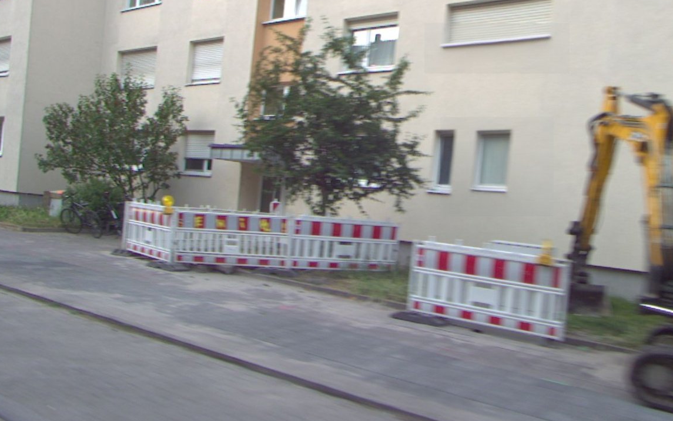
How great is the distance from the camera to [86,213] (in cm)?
1564

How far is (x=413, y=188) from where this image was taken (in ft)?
43.9

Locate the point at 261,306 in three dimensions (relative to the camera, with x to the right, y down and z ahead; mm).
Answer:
(-1046, 1296, 8171)

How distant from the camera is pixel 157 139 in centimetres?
1820

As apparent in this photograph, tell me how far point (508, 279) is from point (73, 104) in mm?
19375

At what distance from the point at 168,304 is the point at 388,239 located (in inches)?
188

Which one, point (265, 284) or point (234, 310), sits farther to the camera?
point (265, 284)

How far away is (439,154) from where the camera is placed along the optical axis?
13.3 metres

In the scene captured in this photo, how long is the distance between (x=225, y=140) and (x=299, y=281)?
28.4 feet

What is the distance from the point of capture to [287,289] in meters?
9.86

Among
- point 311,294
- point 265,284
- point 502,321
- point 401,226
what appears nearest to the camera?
point 502,321

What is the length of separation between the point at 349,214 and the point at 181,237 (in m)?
4.05

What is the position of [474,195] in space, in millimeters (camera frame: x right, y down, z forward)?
(2990, -319, 12428)

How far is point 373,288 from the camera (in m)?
9.42

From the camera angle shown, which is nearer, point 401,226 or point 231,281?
point 231,281

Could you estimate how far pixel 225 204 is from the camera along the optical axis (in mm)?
17686

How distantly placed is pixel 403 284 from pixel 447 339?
3135 millimetres

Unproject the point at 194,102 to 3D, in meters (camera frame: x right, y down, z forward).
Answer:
(-4.46, -3.28, 19.00)

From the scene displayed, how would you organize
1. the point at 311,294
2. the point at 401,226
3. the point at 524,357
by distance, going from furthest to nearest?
the point at 401,226 > the point at 311,294 > the point at 524,357

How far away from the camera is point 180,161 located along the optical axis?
763 inches

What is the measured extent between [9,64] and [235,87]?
9484 millimetres

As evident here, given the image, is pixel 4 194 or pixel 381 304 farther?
pixel 4 194

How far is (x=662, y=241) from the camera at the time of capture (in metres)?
5.91
